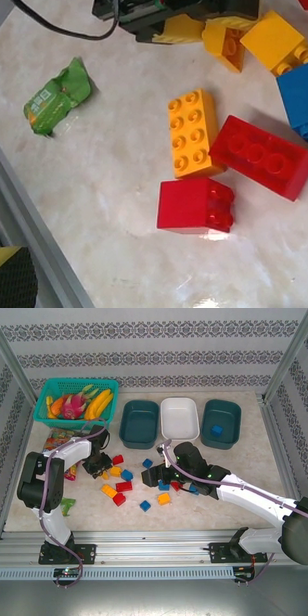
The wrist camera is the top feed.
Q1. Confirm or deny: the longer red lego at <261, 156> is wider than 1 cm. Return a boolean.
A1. True

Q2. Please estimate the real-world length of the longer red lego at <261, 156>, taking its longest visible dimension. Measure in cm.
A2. 7 cm end to end.

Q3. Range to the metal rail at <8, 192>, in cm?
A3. 44 cm or so.

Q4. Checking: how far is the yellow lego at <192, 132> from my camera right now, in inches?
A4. It's roughly 12 in from the lens.

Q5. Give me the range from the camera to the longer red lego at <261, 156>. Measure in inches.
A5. Around 11 in.

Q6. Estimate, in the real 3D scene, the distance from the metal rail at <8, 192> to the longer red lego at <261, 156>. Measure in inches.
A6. 12 in

